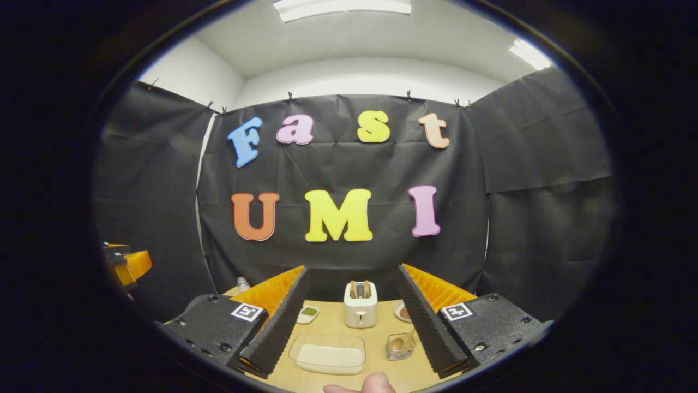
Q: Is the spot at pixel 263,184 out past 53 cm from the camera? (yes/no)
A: yes
